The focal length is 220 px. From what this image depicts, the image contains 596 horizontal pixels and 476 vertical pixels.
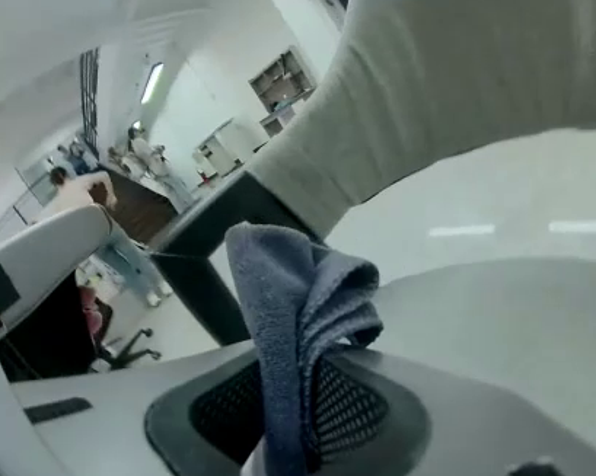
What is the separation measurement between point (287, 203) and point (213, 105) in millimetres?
4295

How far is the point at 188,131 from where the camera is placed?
13.910ft

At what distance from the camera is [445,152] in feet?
0.677

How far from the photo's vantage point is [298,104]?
239.9 cm

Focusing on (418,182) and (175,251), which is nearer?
(175,251)

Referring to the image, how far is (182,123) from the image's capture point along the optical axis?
13.482 feet

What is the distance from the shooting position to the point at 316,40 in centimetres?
241.3

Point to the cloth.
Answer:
(293, 348)

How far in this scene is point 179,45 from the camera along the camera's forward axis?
2736 millimetres

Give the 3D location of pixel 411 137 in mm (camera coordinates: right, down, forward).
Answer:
(122, -106, 207)

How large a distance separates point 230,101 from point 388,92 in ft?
12.805

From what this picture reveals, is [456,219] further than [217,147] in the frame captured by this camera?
No

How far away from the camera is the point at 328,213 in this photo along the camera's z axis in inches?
8.90

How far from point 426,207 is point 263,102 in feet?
9.795

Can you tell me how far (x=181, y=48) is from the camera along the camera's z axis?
277.1 cm

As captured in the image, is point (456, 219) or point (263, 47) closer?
point (456, 219)

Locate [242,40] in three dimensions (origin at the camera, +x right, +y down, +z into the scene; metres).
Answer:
(-0.753, -2.763, 2.359)

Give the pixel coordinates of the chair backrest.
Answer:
[519, 28]

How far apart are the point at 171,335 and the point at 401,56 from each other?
5.418ft
